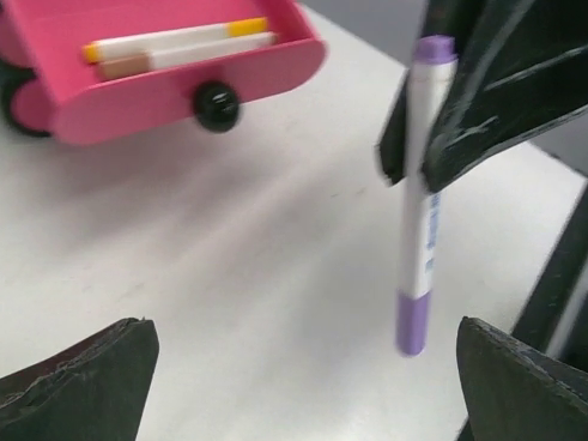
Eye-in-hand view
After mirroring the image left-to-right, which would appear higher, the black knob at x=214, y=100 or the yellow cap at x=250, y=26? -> the yellow cap
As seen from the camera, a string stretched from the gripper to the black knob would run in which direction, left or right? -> left
